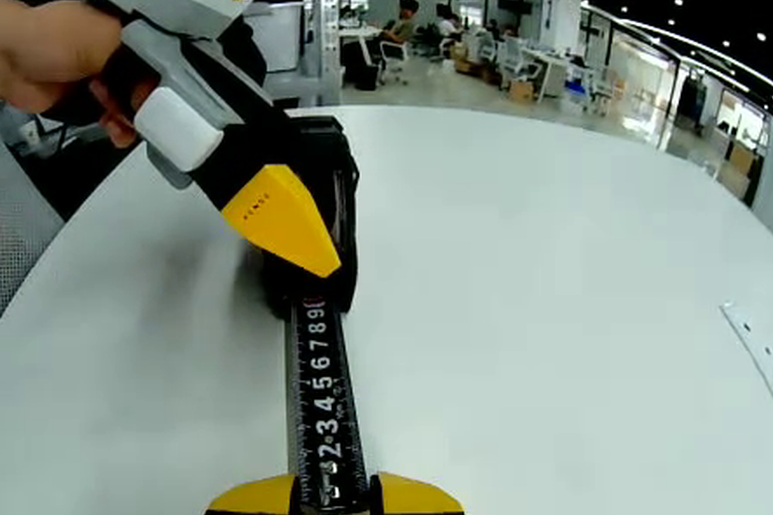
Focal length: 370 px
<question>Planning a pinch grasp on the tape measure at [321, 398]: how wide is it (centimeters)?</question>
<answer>Approximately 2.3 cm</answer>
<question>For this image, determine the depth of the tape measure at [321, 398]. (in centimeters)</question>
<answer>Approximately 13.2 cm</answer>
